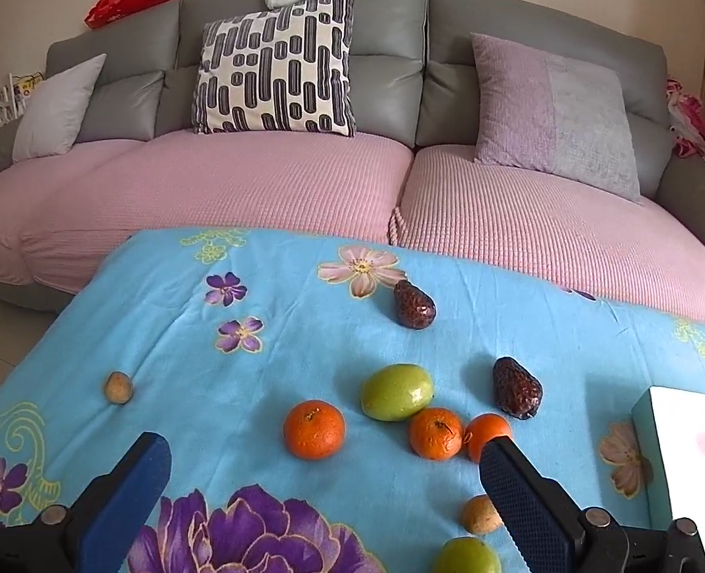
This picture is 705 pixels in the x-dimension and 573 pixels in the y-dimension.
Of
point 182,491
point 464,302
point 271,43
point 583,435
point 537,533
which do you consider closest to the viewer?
point 537,533

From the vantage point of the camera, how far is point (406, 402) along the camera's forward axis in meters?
0.234

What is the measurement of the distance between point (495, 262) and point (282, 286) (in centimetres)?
26.7

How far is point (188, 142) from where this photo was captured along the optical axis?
74.5 cm

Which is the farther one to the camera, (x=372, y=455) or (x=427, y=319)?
(x=427, y=319)

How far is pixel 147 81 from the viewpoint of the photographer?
3.127 feet

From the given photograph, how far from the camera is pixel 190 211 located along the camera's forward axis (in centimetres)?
50.9

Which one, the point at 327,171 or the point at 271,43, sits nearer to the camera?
the point at 327,171

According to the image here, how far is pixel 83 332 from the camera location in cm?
27.7

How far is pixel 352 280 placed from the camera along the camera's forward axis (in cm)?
36.4

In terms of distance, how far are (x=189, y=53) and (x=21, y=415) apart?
1194mm

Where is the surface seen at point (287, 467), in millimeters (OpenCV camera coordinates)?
(-40, 113, 211)

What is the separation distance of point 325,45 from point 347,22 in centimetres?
11.4

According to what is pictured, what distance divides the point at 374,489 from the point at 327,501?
1.21 inches

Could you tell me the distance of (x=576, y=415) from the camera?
0.252 meters

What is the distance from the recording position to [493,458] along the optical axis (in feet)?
0.323

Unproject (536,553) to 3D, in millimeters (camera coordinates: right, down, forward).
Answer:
(47, 63, 65)

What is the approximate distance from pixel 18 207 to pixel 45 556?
3.178ft

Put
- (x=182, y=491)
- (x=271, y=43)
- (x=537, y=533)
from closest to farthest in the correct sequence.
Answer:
(x=537, y=533) < (x=182, y=491) < (x=271, y=43)

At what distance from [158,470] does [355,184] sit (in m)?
0.547

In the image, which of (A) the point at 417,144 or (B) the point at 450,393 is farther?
(A) the point at 417,144

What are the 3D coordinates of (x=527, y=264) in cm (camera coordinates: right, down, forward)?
(22.5, -3.3, 44.1)

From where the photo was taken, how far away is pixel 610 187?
0.648 m
